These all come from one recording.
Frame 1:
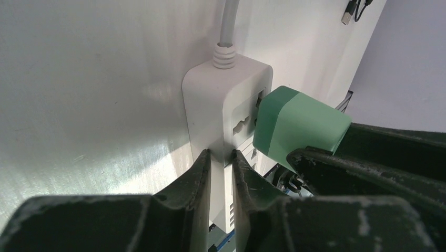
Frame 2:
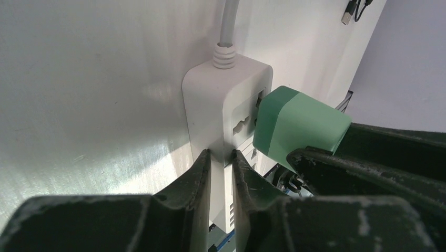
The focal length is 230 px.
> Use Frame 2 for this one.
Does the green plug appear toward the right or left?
right
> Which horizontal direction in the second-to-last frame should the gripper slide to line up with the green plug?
right
